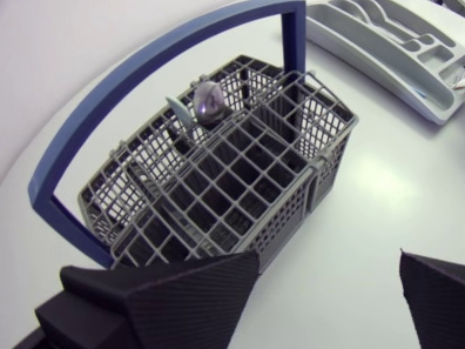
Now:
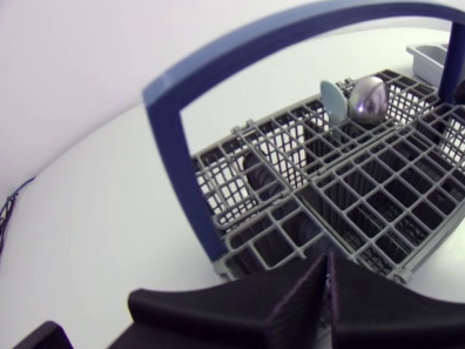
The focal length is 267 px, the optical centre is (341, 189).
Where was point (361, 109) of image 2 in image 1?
[203, 110]
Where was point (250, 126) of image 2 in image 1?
[122, 147]
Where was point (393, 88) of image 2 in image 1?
[247, 74]
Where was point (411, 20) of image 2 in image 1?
out of view
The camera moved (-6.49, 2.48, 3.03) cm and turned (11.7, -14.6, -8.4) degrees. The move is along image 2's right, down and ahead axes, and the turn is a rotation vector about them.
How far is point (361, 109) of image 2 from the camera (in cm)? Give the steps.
Match in image 1: (203, 110)
Lens distortion: too large to triangulate
Depth by eye: about 18.5 cm
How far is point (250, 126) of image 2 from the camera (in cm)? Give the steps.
Match in image 1: (122, 147)
Lens distortion: too large to triangulate
Depth by eye: about 17.9 cm
